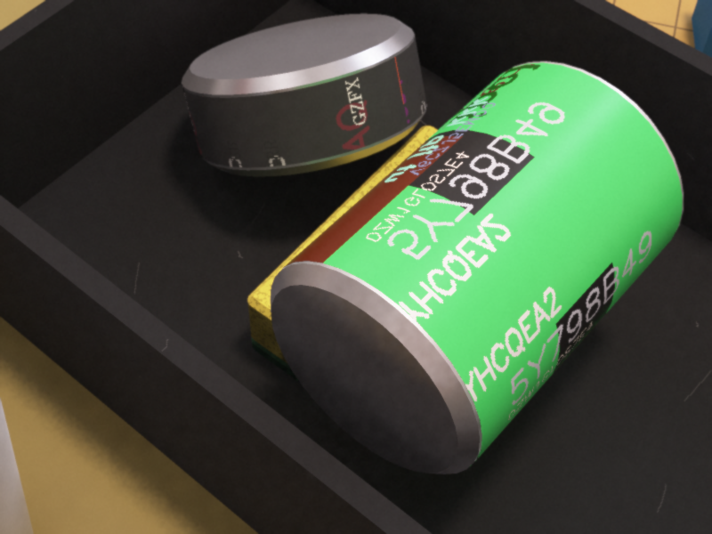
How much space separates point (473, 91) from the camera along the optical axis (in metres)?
0.48

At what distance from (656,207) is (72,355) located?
0.19 m

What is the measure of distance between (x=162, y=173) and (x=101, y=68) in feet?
0.15

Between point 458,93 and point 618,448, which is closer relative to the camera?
point 618,448

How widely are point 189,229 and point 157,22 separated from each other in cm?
7.9

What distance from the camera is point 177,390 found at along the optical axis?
33.6 cm

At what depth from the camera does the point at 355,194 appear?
41.2 centimetres

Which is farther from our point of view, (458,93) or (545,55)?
(458,93)

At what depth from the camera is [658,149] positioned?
0.34 meters

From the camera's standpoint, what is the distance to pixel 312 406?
15.65 inches

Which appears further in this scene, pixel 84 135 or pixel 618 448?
pixel 84 135

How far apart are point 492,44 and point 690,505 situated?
185mm

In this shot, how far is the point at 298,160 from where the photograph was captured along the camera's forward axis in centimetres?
39.9

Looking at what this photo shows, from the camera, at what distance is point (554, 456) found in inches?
15.30

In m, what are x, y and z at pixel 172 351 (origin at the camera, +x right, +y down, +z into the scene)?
(-0.050, 0.023, 0.325)

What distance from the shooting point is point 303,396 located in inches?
15.73

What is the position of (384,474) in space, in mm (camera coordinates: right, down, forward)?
(9, 67, 384)

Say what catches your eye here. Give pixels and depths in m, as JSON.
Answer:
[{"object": "can", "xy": [305, 94], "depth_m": 0.389}]
